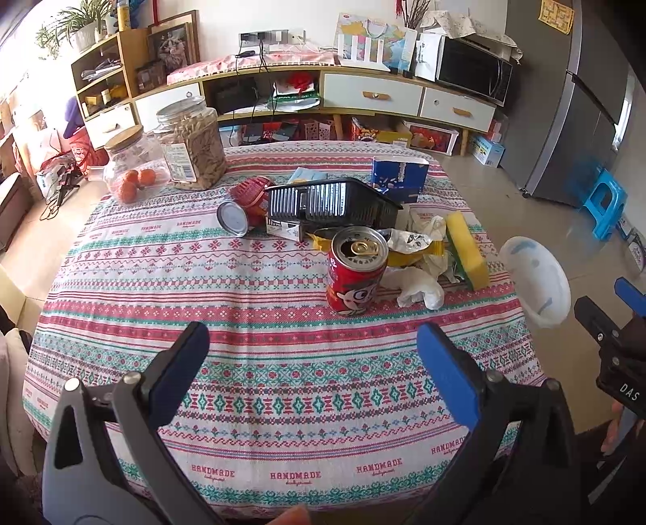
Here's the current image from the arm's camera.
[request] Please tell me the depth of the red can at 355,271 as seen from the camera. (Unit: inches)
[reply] 7.5
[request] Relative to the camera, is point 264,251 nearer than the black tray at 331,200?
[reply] No
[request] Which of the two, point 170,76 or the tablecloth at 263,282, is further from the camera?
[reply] point 170,76
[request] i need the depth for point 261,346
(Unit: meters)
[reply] 0.228
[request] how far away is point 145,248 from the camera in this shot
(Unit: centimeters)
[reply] 30.3
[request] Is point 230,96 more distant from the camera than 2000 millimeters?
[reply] No
